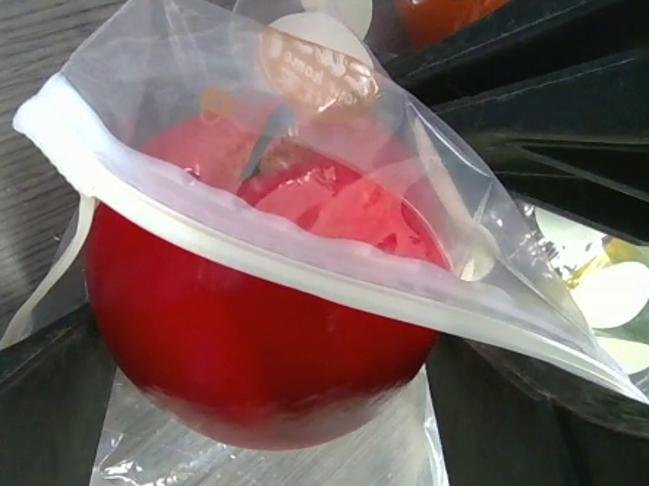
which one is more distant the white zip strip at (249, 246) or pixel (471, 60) Pixel (471, 60)
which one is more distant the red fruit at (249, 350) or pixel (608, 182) Pixel (608, 182)
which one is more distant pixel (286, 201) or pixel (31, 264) Pixel (31, 264)
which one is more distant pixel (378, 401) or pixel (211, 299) Pixel (378, 401)
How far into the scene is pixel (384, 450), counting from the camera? 0.24 m
